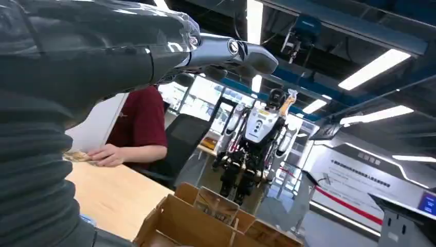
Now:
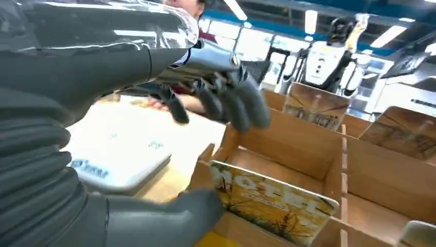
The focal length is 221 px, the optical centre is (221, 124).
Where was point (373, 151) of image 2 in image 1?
[251, 245]
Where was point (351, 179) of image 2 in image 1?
out of view
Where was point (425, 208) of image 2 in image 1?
out of view
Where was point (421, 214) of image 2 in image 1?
out of view
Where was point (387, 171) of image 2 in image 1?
out of view
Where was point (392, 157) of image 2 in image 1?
out of view
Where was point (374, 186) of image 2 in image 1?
out of view
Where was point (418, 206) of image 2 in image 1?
out of view
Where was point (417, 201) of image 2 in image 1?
out of view
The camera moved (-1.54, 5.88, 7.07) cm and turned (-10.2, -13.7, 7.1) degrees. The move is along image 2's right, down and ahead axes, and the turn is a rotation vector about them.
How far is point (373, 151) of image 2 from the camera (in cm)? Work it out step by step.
Same point in image 1: (251, 245)
Lens distortion: small
Corrected for the turn = (251, 245) rotated by (10.2, 13.7, -7.1) degrees = (316, 197)
Shift in x = 316 - 373 = -57 px
Pixels from centre = 316 - 221 = 95 px
Depth = (focal length × move right - pixels from centre × move ahead) / shift = (221 × (-1.54) - 95 × 7.07) / (-57) = (-340.34 - 671.65) / (-57) = -1011.99 / (-57) = 17.8 cm
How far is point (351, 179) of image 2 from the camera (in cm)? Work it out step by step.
Same point in image 1: out of view, so can't triangulate
Depth ≈ 17.8 cm
